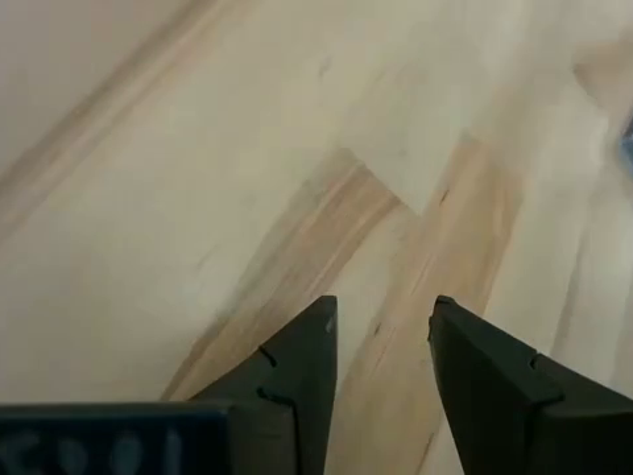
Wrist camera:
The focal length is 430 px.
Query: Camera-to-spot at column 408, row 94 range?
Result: 15.8cm.
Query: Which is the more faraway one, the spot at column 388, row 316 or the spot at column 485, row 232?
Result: The spot at column 485, row 232.
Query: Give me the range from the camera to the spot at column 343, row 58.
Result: 14.7cm.
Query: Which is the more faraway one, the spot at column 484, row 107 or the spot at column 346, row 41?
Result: The spot at column 484, row 107.
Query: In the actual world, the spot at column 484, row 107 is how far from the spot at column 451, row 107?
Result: 2.0cm.
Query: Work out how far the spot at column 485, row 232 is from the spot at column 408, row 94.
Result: 6.2cm.
